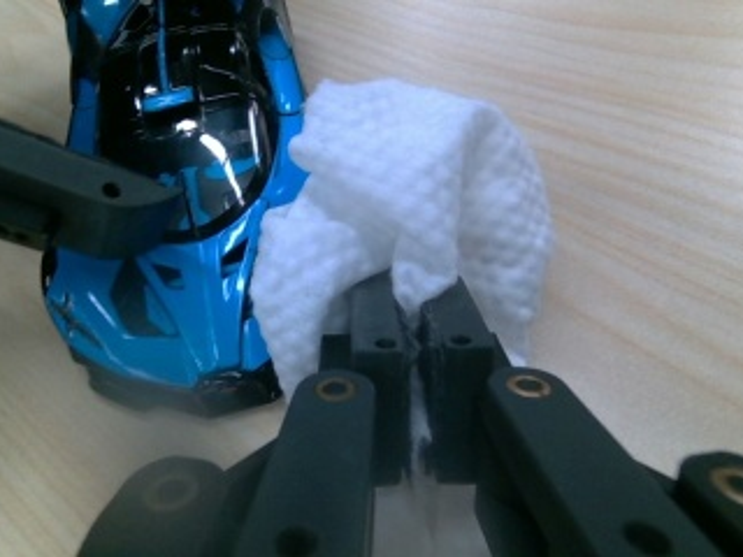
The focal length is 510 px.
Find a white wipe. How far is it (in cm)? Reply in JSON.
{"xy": [423, 203], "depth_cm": 7.5}
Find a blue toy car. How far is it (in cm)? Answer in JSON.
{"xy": [186, 82], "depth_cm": 12.0}
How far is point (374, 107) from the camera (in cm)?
8.5
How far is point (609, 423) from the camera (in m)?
0.100
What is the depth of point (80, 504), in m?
0.105
